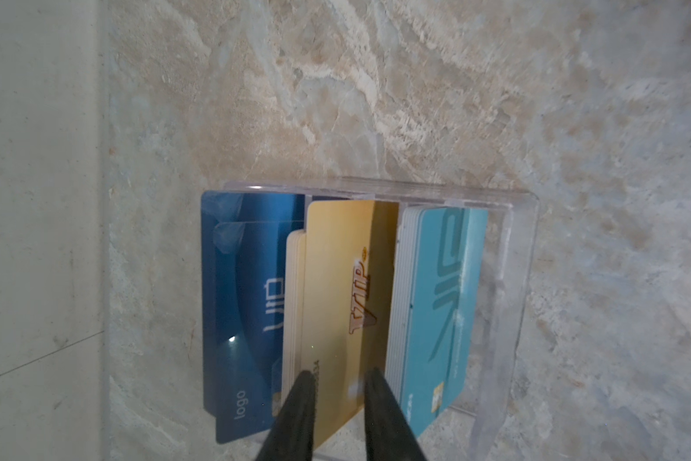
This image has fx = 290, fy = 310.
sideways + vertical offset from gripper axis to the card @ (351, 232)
Right by 0.6 cm, up by 3.4 cm.

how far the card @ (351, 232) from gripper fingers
Approximately 4.7 cm.

